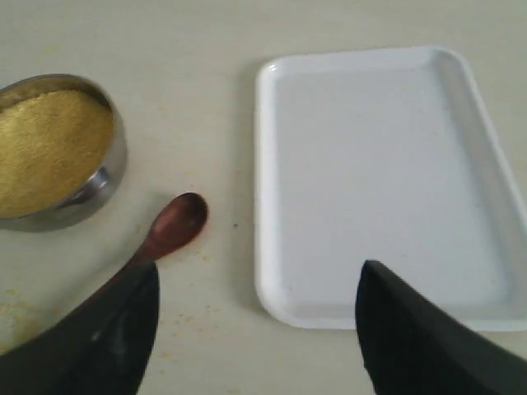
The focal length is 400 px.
Query: Teleop check — nudging the hand 9 centimeters forward, would it still be short of the spoon near (x=169, y=230)?
Result: Yes
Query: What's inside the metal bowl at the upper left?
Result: Tan, grainy material
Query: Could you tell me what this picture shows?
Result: A robot gripper's dark fingers are above a pale surface holding a metal bowl of tan grainy material, a reddish-brown spoon and an empty white tray.
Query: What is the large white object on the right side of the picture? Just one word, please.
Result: Tray
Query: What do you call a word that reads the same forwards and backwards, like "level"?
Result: A word that reads the same in both directions is called a palindrome.
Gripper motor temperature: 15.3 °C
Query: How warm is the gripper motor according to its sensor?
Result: The gripper motor reads 15.3 °C.
Query: My fingers vs the spoon near (x=169, y=230): how far apart, left to right (centimeters)?
Result: 7.2 centimeters left
